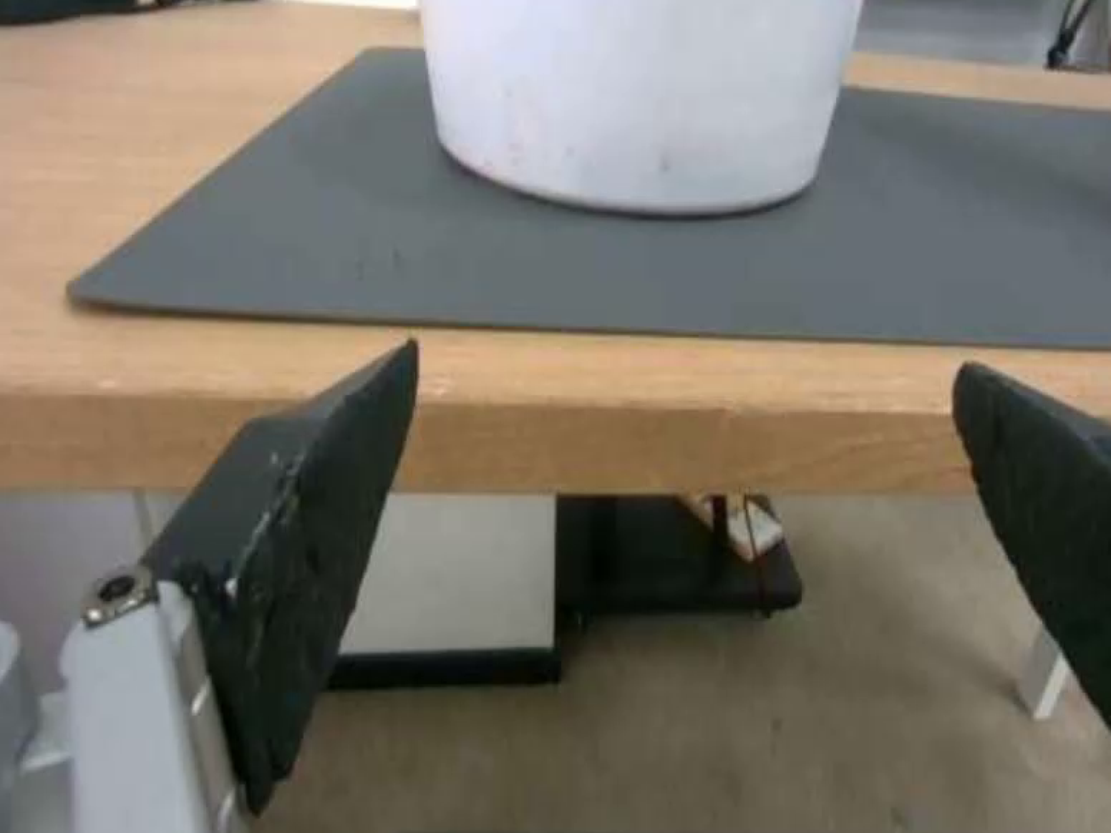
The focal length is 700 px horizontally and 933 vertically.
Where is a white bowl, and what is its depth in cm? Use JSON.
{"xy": [642, 30], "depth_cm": 25.9}
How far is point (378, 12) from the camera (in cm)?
72.6
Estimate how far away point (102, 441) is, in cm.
19.8
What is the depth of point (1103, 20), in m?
1.979
